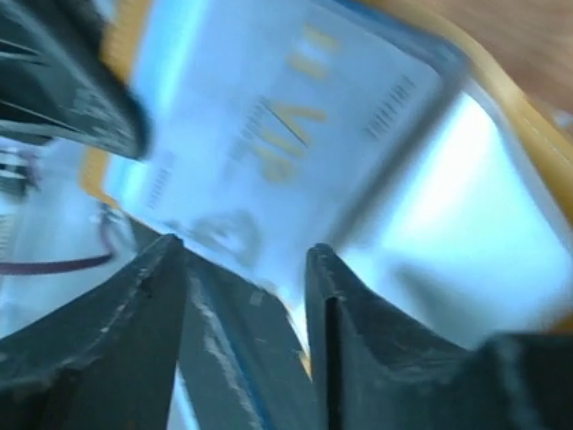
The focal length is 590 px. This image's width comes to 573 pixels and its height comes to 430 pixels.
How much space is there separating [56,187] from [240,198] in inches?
23.45

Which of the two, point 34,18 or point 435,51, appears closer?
point 435,51

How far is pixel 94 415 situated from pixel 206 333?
0.28 meters

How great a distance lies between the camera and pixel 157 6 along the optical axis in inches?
5.23

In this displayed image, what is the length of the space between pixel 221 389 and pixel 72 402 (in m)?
0.27

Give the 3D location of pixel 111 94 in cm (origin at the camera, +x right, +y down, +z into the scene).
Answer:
(-4.7, -3.2, 15.3)

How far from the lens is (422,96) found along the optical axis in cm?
12.8

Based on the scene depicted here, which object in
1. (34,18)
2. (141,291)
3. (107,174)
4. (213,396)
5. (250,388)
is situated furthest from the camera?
(213,396)

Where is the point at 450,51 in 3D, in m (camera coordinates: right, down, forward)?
(0.036, -0.036, 0.127)

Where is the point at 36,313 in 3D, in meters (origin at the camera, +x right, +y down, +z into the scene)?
(-0.299, 0.117, 0.694)

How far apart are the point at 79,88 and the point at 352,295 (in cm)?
9.9

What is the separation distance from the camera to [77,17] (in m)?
0.15

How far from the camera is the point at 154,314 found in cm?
11.2

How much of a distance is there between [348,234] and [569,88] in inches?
3.62

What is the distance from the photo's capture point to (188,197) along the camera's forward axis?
0.540ft

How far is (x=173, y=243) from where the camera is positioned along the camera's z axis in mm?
139

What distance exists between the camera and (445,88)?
0.13 m

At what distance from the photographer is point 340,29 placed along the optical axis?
127mm

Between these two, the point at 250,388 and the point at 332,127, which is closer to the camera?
the point at 332,127

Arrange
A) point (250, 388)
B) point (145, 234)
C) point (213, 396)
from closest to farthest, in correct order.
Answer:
1. point (250, 388)
2. point (213, 396)
3. point (145, 234)

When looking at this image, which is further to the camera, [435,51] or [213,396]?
[213,396]

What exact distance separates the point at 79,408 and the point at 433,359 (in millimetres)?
44

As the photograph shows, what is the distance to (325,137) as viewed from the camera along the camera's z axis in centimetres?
14.2
